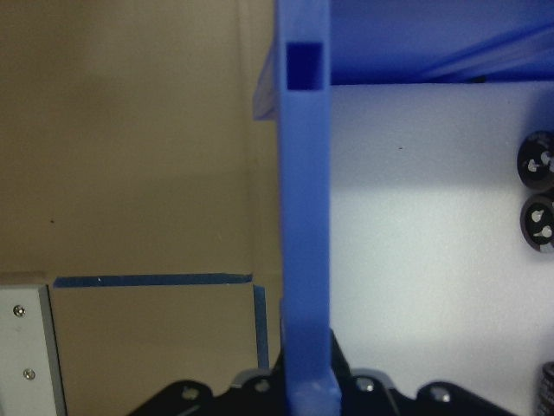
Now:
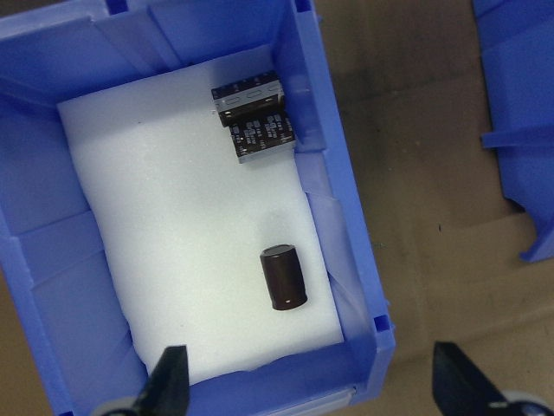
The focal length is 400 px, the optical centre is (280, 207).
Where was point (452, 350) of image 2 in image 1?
on the gripper
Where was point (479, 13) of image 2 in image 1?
out of view
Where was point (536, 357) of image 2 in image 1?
out of view
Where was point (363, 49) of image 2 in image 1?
out of view
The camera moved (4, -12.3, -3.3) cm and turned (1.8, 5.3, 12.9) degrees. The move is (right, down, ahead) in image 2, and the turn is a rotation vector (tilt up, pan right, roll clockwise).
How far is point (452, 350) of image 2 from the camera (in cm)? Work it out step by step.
Same point in image 1: it moves with the camera, so can't triangulate
Estimated depth ≈ 13.6 cm
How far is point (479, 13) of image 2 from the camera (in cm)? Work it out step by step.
Same point in image 1: out of view, so can't triangulate
Estimated depth ≈ 35.3 cm
